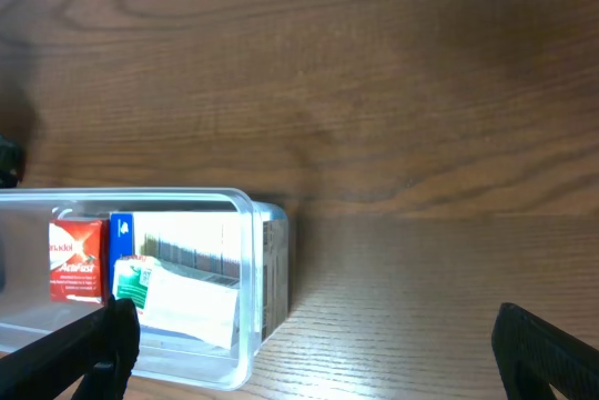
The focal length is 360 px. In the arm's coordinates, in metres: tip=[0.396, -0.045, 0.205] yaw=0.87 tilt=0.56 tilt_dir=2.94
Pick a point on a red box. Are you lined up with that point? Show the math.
Red box: at (78, 237)
Where the gripper would land: (390, 255)
Gap right in the picture ≈ -0.277 m
Gap up in the picture ≈ 0.011 m
Picture right, in the arm's axes = (cos(yaw), sin(yaw)) = (cos(0.87), sin(0.87)) = (0.645, 0.764)
Picture up, in the arm's axes = (-sin(yaw), cos(yaw)) = (-0.764, 0.645)
Move = gap right × picture right + gap up × picture up = -0.277 × (0.645, 0.764) + 0.011 × (-0.764, 0.645) = (-0.187, -0.205) m
Target = tip + move = (0.396, -0.045) + (-0.187, -0.205) = (0.209, -0.250) m
Length of the move = √((-0.187)² + (-0.205)²) = 0.277 m
Lined up (within 0.02 m)? 0.277 ≥ 0.02, so no
